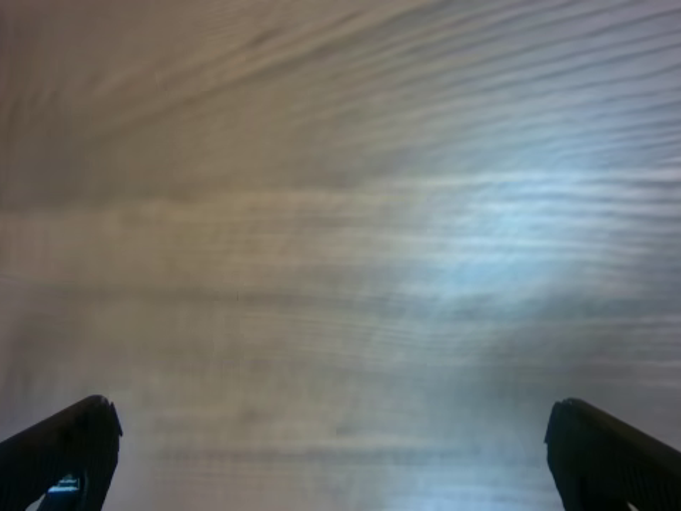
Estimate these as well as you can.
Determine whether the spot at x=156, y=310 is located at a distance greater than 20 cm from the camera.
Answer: Yes.
